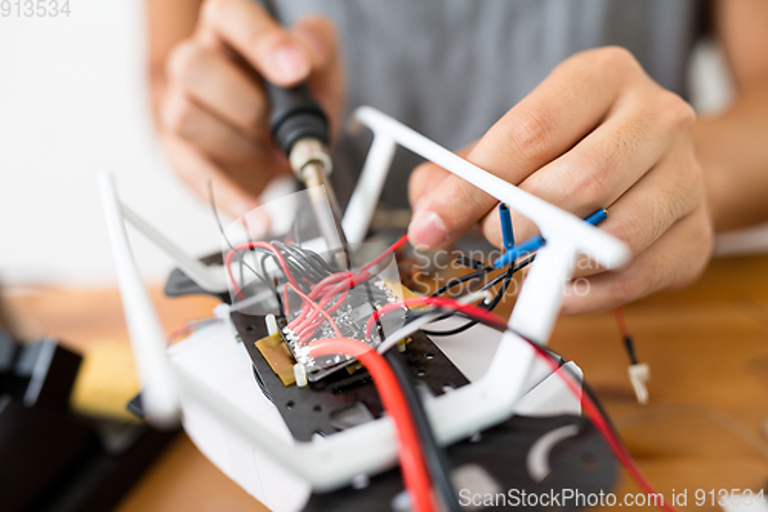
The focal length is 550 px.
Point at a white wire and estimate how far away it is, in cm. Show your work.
Location: (426, 320)
Opposite edges: (377, 348), (489, 291)
Apparent span = sqrt((489 - 377)^2 + (348 - 291)^2) = 126 px
Physical span: about 4.2 cm
Depth = focal length * physical span / apparent span = 550 * 4.2 / 126 = 18.3 cm
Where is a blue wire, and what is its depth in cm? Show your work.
Location: (539, 242)
Opposite edges: (493, 262), (607, 211)
Apparent span = sqrt((607 - 493)^2 + (262 - 211)^2) = 125 px
Physical span: about 4.2 cm
Depth = focal length * physical span / apparent span = 550 * 4.2 / 125 = 18.5 cm
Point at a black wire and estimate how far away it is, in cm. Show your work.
Location: (562, 366)
Opposite edges: (433, 308), (628, 451)
Apparent span = sqrt((628 - 433)^2 + (451 - 308)^2) = 242 px
Physical span: about 8.2 cm
Depth = focal length * physical span / apparent span = 550 * 8.2 / 242 = 18.6 cm
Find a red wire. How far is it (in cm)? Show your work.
Location: (254, 246)
Opposite edges: (225, 260), (286, 263)
Apparent span = sqrt((286 - 225)^2 + (263 - 260)^2) = 61 px
Physical span: about 2.6 cm
Depth = focal length * physical span / apparent span = 550 * 2.6 / 61 = 23.4 cm
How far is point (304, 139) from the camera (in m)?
0.32
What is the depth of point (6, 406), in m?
0.28
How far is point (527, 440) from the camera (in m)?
0.17
